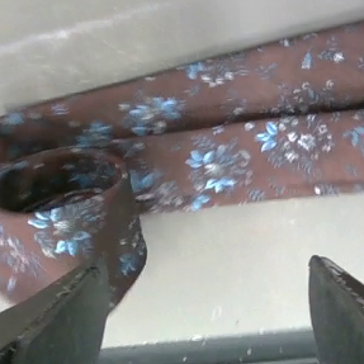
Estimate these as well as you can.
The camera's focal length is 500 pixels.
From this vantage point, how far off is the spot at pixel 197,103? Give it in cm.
The spot at pixel 197,103 sits about 23.0 centimetres away.
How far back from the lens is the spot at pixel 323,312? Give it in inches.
Maybe 4.9 inches.
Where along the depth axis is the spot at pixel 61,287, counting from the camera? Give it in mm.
Its depth is about 117 millimetres.
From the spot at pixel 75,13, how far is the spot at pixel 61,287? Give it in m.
It's about 0.153 metres.
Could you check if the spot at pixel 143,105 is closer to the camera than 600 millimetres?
Yep
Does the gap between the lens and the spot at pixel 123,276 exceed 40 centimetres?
Nope
